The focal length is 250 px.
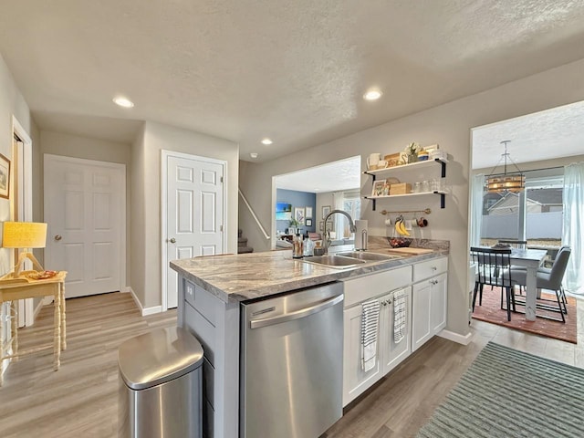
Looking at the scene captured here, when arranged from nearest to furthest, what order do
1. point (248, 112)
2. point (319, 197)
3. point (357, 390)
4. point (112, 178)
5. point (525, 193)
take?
point (357, 390) < point (248, 112) < point (112, 178) < point (525, 193) < point (319, 197)

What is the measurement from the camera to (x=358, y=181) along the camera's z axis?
25.1ft

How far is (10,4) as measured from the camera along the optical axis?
1.43 meters

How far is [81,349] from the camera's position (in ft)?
7.54

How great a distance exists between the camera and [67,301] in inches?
144

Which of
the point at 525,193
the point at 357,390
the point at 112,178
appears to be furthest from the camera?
the point at 525,193

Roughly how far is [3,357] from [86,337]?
0.73 meters

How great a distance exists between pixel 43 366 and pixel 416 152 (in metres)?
3.91

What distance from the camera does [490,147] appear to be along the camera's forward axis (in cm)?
411

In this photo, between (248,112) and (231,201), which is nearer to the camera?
(248,112)

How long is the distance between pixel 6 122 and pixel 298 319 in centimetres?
280

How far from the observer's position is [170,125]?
129 inches

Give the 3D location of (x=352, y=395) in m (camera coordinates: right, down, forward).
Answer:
(0.37, 1.09, 1.54)

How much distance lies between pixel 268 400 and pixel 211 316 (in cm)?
45

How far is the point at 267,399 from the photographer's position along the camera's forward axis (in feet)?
3.66

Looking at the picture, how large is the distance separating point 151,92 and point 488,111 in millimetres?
3208

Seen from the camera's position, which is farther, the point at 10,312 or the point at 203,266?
the point at 10,312

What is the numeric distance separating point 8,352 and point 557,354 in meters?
4.81

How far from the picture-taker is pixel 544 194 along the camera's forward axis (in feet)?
16.1

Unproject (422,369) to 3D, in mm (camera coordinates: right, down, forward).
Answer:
(1069, 1234, 2053)

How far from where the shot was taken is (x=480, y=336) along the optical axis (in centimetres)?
262

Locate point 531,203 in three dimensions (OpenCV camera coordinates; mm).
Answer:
(4845, -305, 5051)

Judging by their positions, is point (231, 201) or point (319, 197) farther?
point (319, 197)
